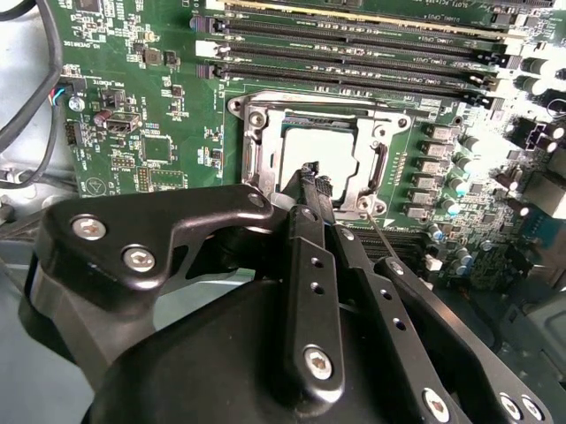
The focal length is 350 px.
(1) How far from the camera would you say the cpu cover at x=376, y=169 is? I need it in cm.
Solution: 20.8
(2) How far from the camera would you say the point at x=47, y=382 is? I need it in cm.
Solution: 17.0
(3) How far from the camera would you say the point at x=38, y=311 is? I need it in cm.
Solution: 7.6
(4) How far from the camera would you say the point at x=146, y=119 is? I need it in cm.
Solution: 19.6
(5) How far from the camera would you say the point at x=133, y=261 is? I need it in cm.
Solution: 7.1
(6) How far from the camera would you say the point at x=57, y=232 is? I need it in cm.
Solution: 6.9
